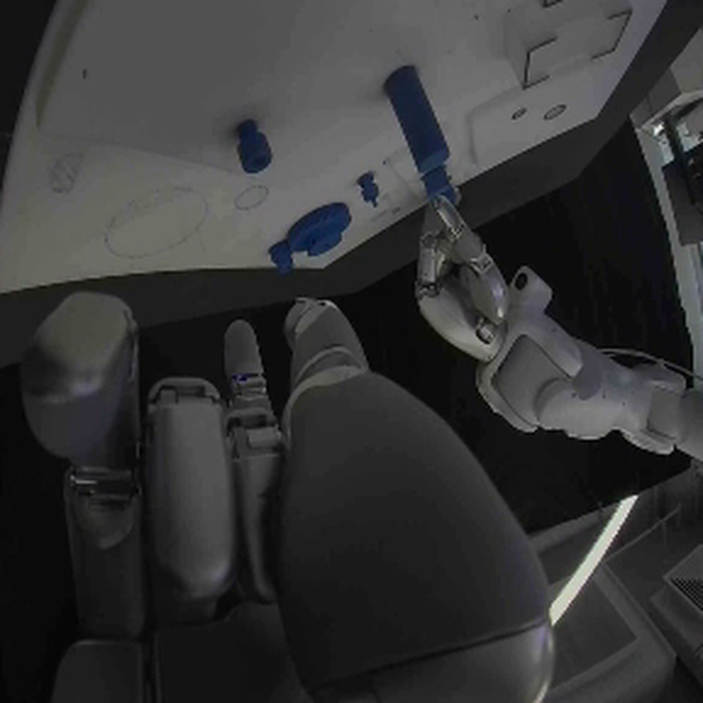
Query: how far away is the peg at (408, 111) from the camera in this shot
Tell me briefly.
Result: I'd estimate 13.0 centimetres.
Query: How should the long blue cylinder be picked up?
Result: Grip it around its middle.
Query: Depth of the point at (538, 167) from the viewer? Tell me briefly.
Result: Maybe 41.1 centimetres.
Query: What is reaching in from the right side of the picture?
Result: It is a light-coloured robot arm with a jointed hand.
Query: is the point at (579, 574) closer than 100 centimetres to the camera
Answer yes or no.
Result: No.
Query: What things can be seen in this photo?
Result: There are several blue parts on a pale tabletop with outlines drawn on it, a robot arm and hand, and large grey robot fingers up close.
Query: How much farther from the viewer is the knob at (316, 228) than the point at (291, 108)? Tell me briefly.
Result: Just about 14.2 centimetres.
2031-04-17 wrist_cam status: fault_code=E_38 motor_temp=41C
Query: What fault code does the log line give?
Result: The log line gives the fault code E_38.
